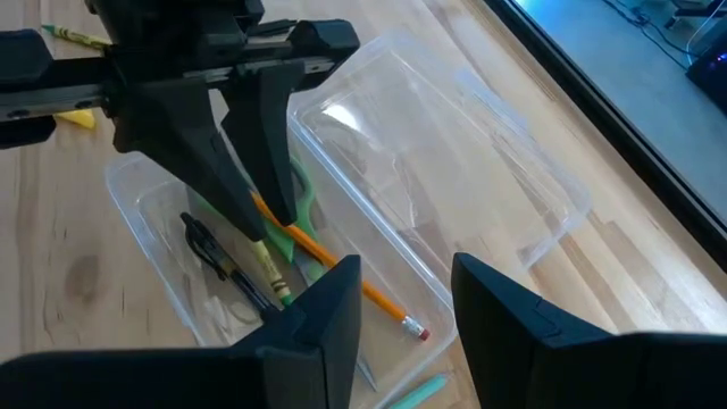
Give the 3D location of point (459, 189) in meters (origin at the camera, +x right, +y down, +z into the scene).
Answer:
(0.077, -0.016, 0.318)

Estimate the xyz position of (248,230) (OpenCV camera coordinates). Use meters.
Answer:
(-0.058, 0.010, 0.176)

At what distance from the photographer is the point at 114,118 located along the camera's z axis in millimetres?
163

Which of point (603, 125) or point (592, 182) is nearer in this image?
point (592, 182)

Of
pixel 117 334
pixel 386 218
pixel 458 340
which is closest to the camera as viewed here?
pixel 117 334

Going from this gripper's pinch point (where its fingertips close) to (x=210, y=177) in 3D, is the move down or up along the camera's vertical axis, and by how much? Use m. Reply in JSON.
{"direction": "up", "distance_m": 0.032}

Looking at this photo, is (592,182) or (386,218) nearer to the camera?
(386,218)

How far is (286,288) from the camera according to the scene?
0.780 feet

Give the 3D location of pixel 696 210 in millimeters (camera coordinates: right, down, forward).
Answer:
(304, 2, 340)

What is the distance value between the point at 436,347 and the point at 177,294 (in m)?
0.168

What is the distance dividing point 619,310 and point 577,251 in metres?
0.053

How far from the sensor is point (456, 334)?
0.816ft

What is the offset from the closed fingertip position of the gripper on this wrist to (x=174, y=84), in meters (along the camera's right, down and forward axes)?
(-0.090, -0.069, 0.040)

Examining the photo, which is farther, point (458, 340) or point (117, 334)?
point (458, 340)

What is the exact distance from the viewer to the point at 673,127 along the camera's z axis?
202.7cm

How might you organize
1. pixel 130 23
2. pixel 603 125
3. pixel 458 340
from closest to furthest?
pixel 130 23 → pixel 458 340 → pixel 603 125

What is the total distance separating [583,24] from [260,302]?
9.918 feet

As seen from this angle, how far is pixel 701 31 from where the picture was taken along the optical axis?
2629 mm

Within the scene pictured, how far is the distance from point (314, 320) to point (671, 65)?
10.653ft

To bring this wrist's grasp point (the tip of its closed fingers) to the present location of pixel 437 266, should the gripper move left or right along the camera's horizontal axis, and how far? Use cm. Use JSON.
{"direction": "right", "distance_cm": 4.0}

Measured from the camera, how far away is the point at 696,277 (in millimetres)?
317

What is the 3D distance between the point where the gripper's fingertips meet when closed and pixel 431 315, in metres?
0.157

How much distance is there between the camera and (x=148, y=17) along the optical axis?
0.482 feet

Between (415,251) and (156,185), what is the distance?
0.636ft

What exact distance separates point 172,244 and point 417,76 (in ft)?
0.933

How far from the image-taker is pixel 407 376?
0.750 feet

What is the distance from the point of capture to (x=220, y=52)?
16.2 cm
